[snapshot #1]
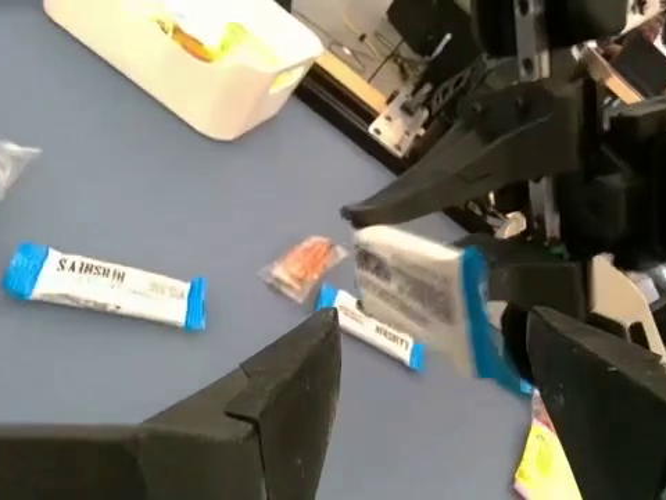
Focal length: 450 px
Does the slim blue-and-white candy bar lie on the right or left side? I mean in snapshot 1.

Left

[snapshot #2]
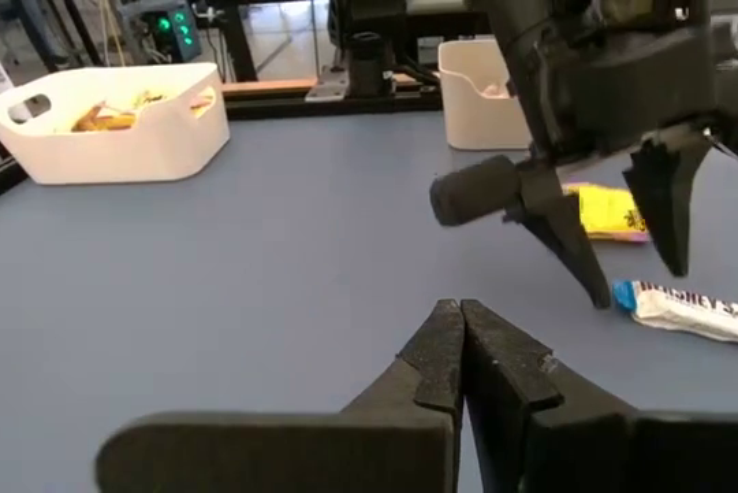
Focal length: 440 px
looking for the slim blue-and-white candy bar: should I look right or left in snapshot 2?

Right

